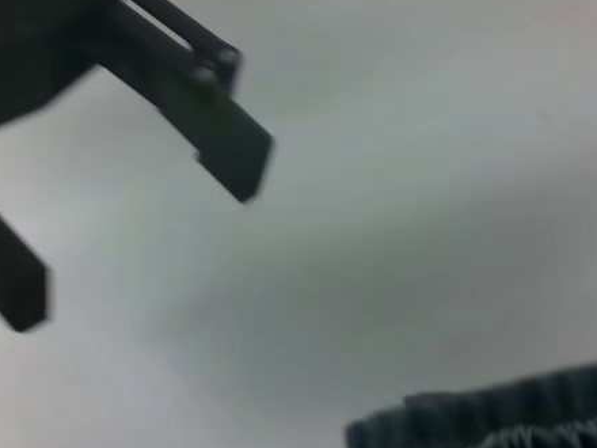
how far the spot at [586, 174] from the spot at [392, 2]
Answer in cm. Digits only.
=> 13.8
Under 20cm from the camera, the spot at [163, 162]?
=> no
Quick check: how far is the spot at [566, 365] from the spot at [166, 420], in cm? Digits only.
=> 16.5
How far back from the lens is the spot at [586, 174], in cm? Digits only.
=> 35.6
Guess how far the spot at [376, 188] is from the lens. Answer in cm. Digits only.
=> 37.7
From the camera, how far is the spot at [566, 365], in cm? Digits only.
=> 32.1
